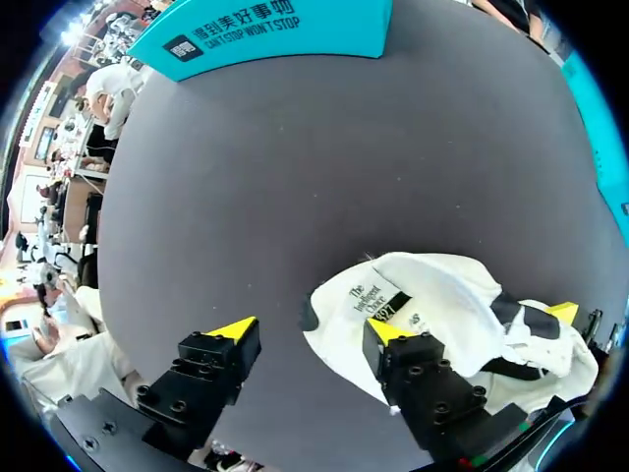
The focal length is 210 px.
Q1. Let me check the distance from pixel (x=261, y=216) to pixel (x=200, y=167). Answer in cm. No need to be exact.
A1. ~11 centimeters

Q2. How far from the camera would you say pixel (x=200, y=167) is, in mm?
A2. ~210 millimeters

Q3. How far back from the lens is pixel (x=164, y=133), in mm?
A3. ~238 millimeters

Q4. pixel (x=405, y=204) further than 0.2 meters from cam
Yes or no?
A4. no

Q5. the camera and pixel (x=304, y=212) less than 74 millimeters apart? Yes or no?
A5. no

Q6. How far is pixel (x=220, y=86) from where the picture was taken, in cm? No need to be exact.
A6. ~21 centimeters

